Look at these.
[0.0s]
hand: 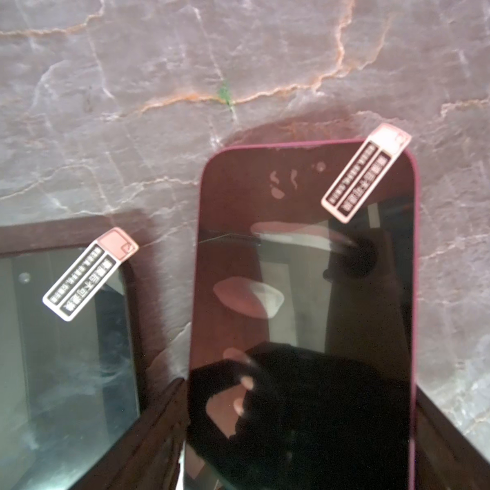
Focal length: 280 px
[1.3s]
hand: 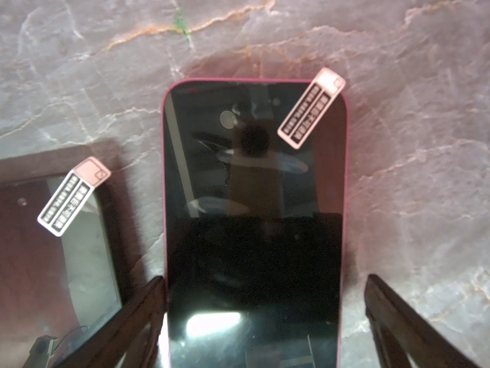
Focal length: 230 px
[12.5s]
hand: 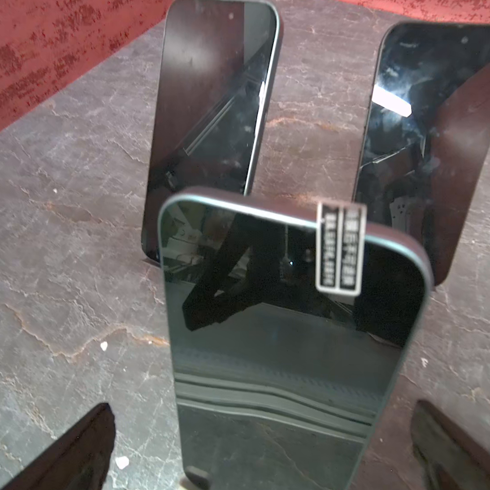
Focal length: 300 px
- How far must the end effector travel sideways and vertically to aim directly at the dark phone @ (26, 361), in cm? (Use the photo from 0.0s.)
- Move the gripper 7.9 centimetres to the left and 1.7 centimetres up.
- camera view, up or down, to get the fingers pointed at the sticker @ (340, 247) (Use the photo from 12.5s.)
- Up, in the image.
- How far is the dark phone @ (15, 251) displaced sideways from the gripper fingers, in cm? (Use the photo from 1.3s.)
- Something like 9.4 centimetres to the left.
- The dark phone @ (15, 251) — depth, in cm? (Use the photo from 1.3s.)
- I'd estimate 8.7 centimetres.
